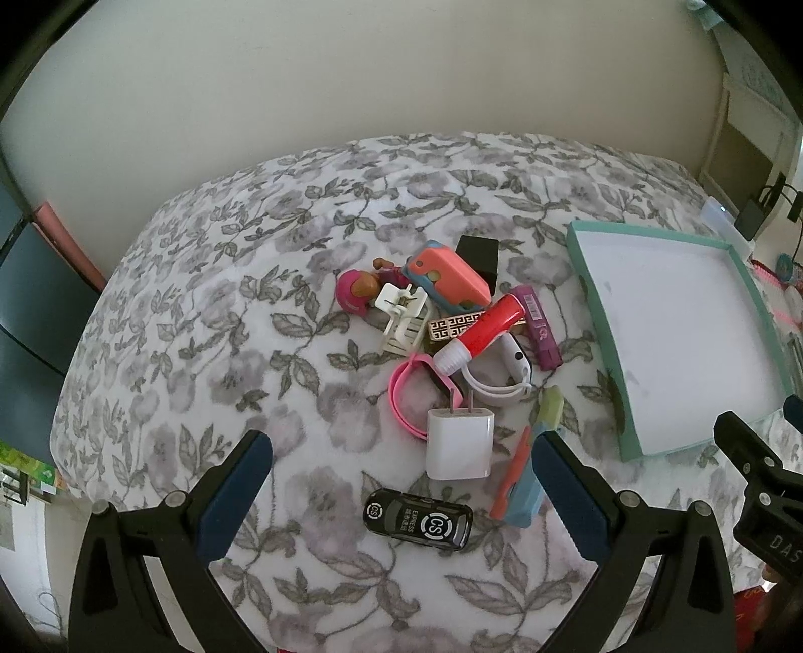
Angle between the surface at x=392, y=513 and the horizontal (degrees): 22 deg
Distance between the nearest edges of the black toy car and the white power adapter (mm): 13mm
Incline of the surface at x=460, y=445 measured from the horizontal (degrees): 28 deg
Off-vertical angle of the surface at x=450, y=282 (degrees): 21 deg
